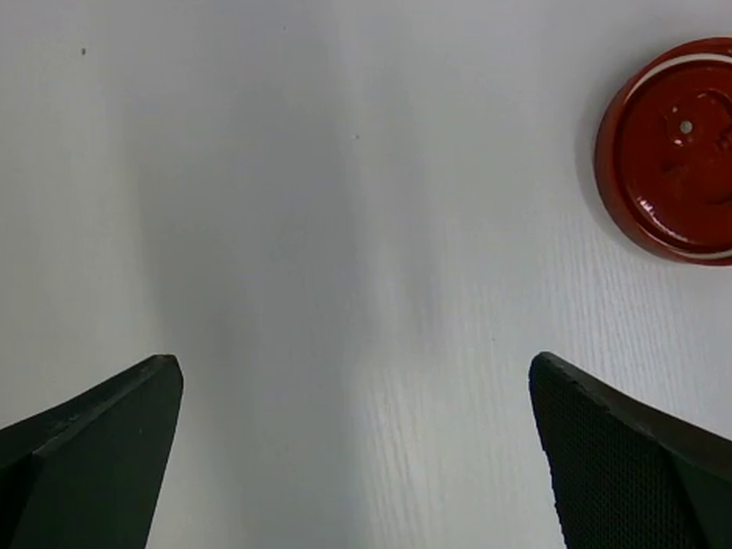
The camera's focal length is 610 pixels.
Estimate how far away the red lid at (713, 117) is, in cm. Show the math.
True span ~ 11.6 cm
Endpoints: (713, 39), (713, 263)
Apparent span = 263 - 39 = 224 px
Depth = focal length * true span / apparent span = 610 * 11.6 / 224 = 31.6 cm
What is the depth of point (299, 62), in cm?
32.1
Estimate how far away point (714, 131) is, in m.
0.321
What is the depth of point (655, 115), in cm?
31.8
